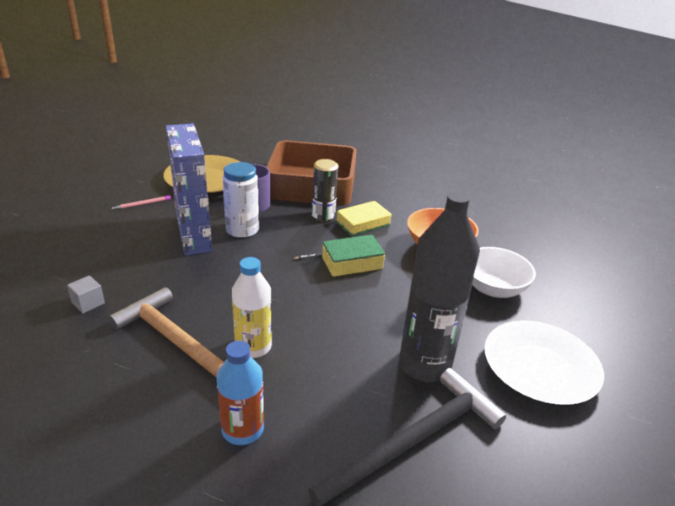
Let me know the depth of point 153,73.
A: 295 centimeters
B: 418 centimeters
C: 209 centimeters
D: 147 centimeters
C: 209 centimeters
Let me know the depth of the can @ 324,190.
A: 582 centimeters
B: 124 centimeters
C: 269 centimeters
B: 124 centimeters
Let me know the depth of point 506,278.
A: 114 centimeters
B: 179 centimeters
A: 114 centimeters
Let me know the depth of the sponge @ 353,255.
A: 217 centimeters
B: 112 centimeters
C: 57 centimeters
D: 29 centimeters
B: 112 centimeters
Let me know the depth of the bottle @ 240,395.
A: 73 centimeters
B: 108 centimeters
A: 73 centimeters
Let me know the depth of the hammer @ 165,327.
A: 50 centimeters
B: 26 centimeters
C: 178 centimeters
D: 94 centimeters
D: 94 centimeters
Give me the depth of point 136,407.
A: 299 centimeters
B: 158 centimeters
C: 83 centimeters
C: 83 centimeters
